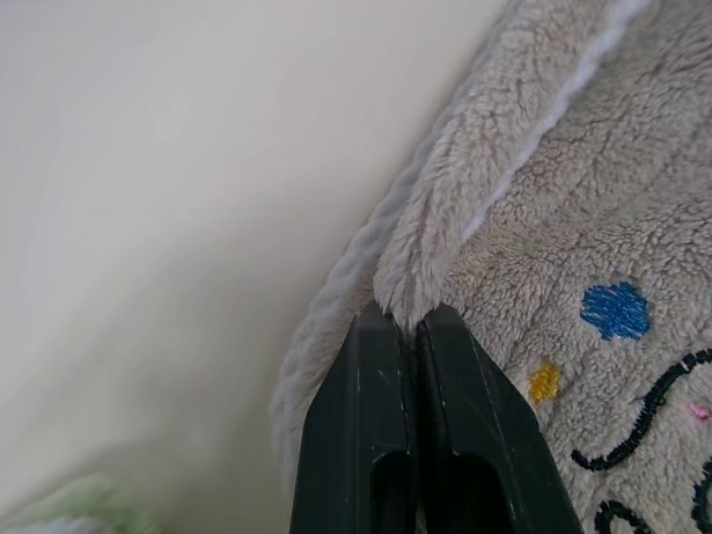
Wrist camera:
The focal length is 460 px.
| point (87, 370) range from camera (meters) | 0.142 |
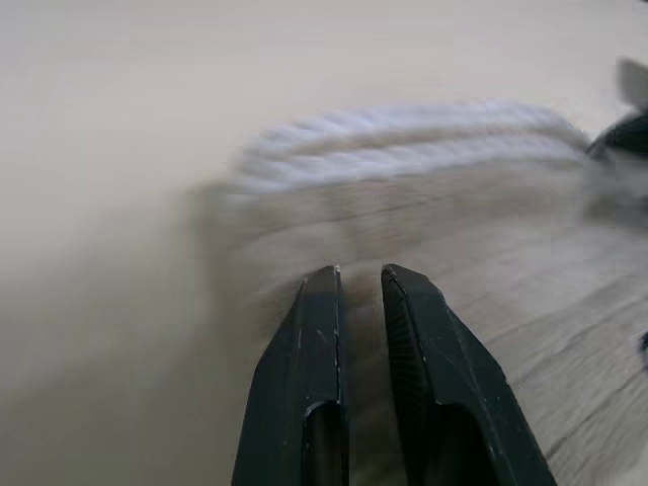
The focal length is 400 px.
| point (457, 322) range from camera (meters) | 0.072 |
